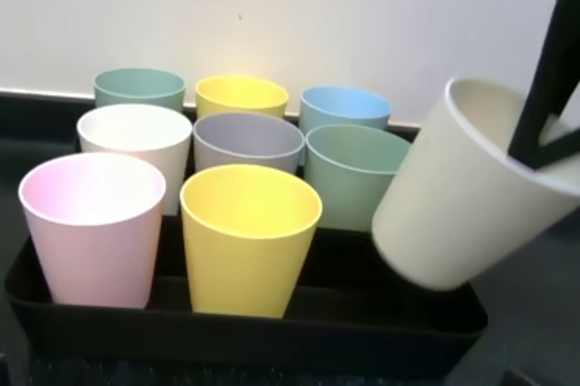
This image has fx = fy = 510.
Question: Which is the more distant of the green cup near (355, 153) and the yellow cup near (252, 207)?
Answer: the green cup

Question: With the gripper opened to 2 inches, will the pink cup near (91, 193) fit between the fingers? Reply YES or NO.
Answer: NO

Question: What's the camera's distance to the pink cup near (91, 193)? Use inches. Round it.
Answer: roughly 12 inches

